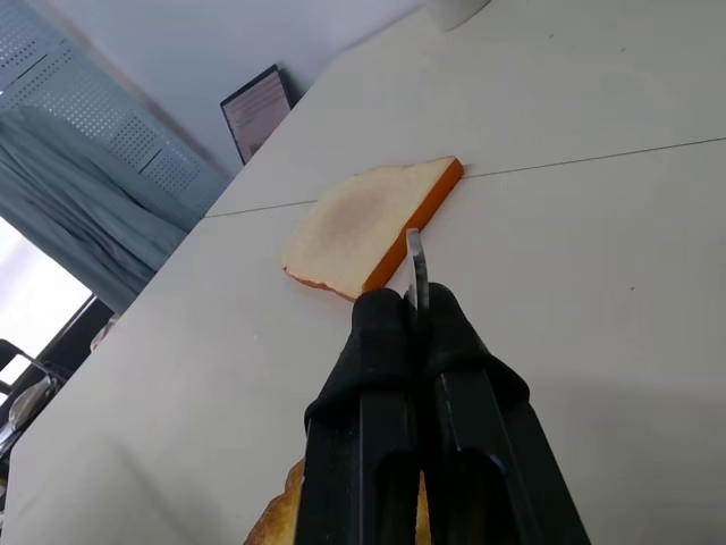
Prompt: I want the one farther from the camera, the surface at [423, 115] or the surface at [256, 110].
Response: the surface at [256, 110]

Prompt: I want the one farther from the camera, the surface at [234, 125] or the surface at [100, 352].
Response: the surface at [234, 125]

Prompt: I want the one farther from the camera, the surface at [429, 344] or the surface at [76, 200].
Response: the surface at [76, 200]

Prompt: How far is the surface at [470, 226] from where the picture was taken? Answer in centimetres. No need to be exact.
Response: approx. 24 cm

